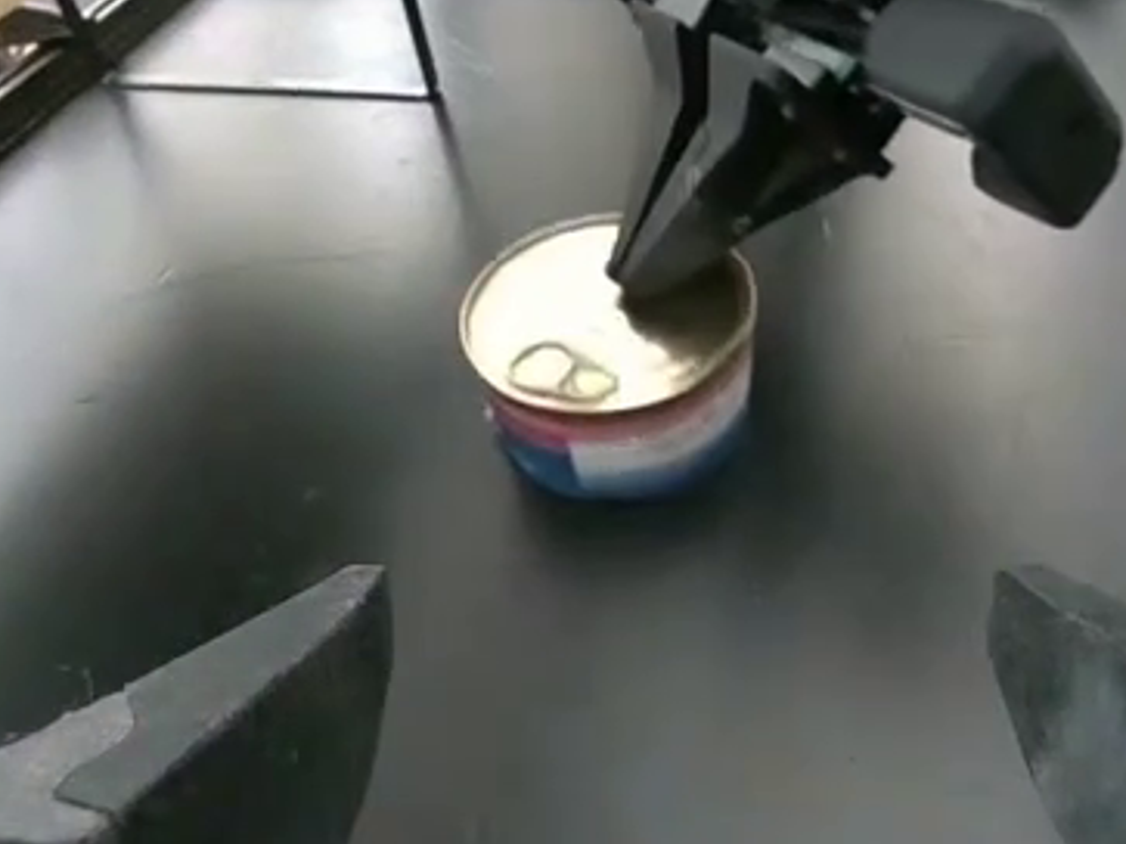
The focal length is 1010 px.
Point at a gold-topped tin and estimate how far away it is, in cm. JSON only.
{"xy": [609, 358], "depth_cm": 28.2}
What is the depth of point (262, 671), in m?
0.077
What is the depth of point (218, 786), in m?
0.068
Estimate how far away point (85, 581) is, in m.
0.304
